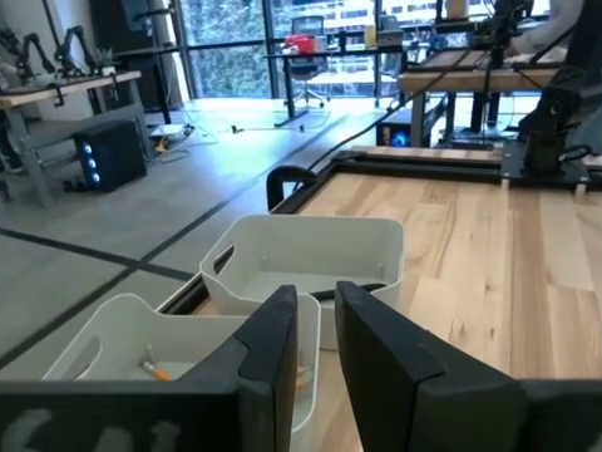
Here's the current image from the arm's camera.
The real-world distance between pixel (337, 75) and pixel (44, 295) is approximately 419.2 centimeters.
From the lens, pixel (432, 220) is about 63.8 centimeters away.
From the lens, pixel (36, 241) is about 259.1 centimeters away.
